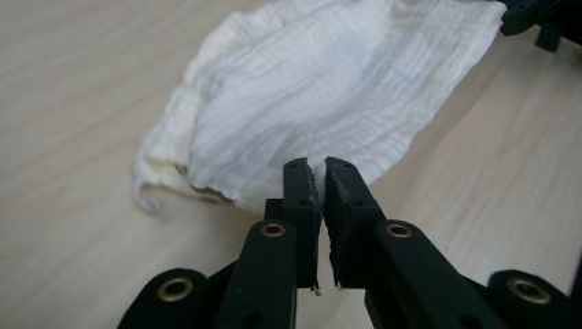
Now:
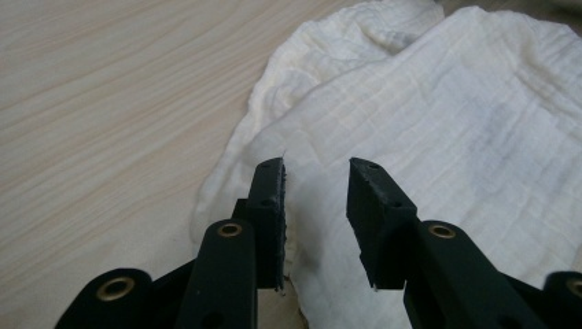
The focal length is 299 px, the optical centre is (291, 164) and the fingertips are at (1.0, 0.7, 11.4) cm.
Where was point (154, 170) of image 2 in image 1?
[103, 132]
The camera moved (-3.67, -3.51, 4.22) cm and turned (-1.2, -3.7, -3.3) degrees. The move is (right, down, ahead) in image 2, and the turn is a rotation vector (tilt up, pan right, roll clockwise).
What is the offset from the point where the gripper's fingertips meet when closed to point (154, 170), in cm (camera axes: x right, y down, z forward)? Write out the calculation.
Same point in image 1: (103, 132)
Lens distortion: small
Corrected for the turn = (103, 132) rotated by (1.2, 3.7, 3.3) degrees = (131, 117)
Shift in y = 117 − 170 = -53 px
Pixels from centre = 117 − 164 = -47 px
Depth = (focal length × move down − pixels from centre × move ahead) / shift = (299 × (-3.51) − (-47) × 4.22) / (-53) = (-1049.49 − (-198.34)) / (-53) = -851.15 / (-53) = 16.1 cm
Right of the camera = (x − centre x) × depth / focal length = (154 − 291) × 16.1 / 299 = -7.4 cm
Down from the camera = (y − centre y) × depth / focal length = (170 − 164) × 16.1 / 299 = 0.3 cm
From the fingertips = (right, down, depth) − fingertips = (-7.4, 0.3, 16.1) − (1.0, 0.7, 11.4) = (-8.4, -0.4, 4.7) cm
If I closed now, would that point be between the fingertips? no
